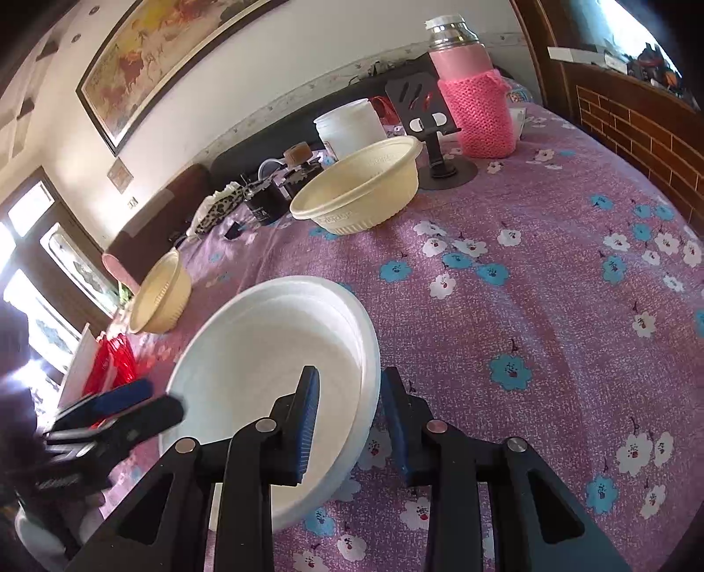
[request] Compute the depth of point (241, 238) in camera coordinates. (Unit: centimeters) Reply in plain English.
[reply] Seen from the camera, point (241, 238) lies at a depth of 41.1 cm.
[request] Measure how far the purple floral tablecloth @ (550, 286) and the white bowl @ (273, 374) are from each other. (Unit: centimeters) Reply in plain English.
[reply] A straight line from the purple floral tablecloth @ (550, 286) to the white bowl @ (273, 374) would be 18.9 cm long.
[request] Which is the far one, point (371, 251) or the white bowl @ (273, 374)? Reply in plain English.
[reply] In this photo, of point (371, 251) and the white bowl @ (273, 374), the more distant one is point (371, 251).
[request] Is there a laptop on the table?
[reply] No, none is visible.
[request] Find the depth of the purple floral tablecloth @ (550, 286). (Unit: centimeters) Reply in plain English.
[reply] From the lens, the purple floral tablecloth @ (550, 286) is about 13.7 cm away.
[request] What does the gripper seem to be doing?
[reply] Grasping or releasing a white bowl
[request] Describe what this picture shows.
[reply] A black gripper is at the rim of a tilted white bowl on a table with a purple floral cloth, with cream baskets, a pink flask and other items further back.
